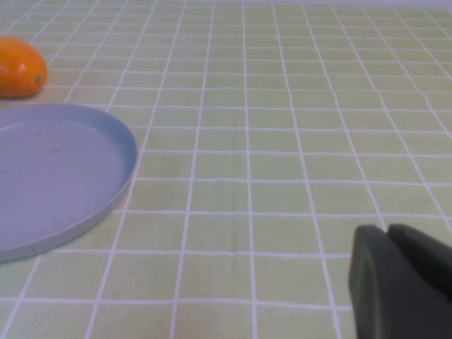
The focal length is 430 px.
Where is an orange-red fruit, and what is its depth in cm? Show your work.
Pixel: (20, 67)
Opposite edges: (24, 42), (24, 97)
Size in the image = 97 - 42 = 55 px
Real size: about 6.2 cm
Depth = focal length * real size / size in the image = 430 * 6.2 / 55 = 48.5 cm
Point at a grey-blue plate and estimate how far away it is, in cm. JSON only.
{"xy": [49, 176], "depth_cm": 39.3}
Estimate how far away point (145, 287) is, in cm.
29.7
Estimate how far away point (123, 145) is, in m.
0.429
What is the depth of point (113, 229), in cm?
34.1
